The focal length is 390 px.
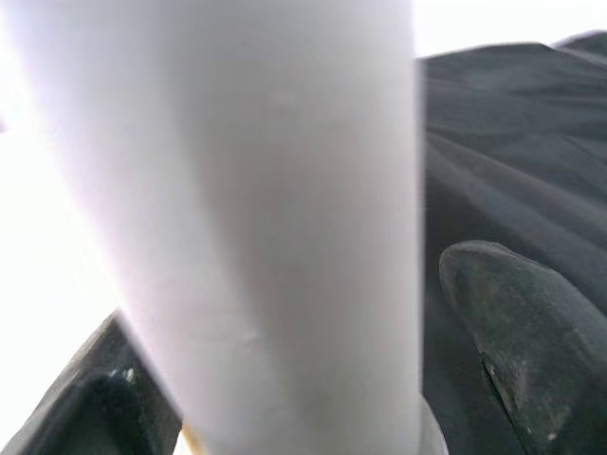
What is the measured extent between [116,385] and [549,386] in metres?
0.070

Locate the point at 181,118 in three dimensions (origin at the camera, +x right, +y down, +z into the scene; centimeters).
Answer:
(-2.8, -2.4, 8.7)

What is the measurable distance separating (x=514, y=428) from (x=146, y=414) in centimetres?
6.8

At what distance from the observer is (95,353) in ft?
0.223

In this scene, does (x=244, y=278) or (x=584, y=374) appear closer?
(x=584, y=374)

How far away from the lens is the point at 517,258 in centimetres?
7.9

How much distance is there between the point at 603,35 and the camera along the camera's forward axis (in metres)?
0.442

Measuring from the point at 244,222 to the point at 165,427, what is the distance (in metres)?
0.041

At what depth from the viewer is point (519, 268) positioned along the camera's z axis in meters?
0.076

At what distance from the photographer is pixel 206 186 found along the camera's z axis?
3.29 inches

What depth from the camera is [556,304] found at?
68mm

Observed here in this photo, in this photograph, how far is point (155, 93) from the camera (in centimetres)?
8.9

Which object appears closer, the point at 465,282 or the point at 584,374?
the point at 584,374

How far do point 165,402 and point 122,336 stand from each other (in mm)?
14

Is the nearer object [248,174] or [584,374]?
[584,374]

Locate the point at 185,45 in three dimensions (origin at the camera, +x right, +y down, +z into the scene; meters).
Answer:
(-0.028, -0.042, 0.092)

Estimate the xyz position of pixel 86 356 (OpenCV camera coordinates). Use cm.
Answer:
(-4.0, 2.5, 7.0)

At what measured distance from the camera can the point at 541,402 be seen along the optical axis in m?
0.063

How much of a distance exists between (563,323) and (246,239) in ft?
0.200

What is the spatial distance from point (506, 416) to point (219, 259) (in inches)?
2.69

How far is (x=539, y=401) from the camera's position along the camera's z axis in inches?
2.48
